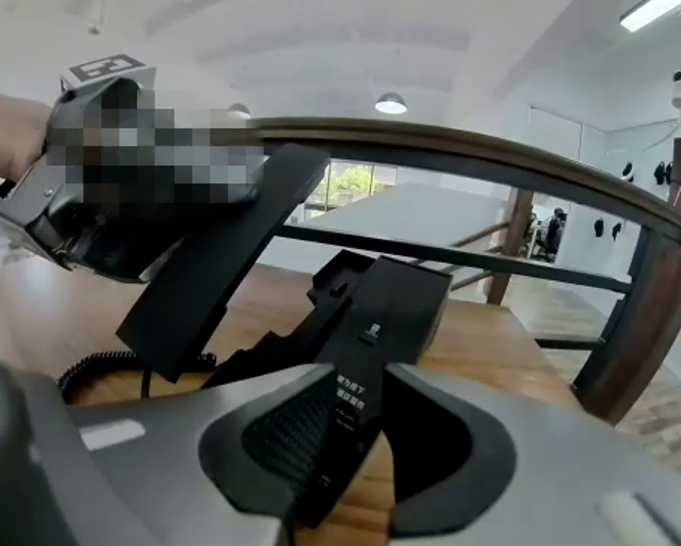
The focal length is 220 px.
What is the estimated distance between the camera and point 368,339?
15.7cm

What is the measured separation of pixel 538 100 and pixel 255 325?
3971mm

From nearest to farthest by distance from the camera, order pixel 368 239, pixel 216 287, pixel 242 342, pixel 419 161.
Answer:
pixel 216 287, pixel 242 342, pixel 419 161, pixel 368 239

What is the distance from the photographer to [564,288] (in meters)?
2.399

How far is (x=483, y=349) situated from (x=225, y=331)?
1.079 feet

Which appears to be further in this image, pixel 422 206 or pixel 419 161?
pixel 422 206

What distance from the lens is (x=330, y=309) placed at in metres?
0.188

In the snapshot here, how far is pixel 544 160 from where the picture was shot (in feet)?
0.988

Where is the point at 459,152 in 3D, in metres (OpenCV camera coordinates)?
(0.219, -0.221, 0.349)

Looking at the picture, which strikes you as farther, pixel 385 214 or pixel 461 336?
pixel 385 214

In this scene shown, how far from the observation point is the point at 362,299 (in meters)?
0.183

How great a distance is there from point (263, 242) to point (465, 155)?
1.328 feet

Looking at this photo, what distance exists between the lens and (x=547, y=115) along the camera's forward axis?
1.939 meters

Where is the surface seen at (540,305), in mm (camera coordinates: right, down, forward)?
(2273, 413, 2031)

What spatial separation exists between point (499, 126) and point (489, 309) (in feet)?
10.792

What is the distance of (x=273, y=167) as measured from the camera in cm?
16.3

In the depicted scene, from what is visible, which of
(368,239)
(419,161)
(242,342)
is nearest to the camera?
(242,342)

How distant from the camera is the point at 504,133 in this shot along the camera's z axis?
7.288ft

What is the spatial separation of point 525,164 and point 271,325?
0.508 m

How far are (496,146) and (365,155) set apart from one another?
25.4 cm

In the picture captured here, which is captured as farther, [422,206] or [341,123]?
[422,206]

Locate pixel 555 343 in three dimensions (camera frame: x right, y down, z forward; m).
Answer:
(0.571, 0.205, 0.448)

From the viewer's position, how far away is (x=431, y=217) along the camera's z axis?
1828 millimetres
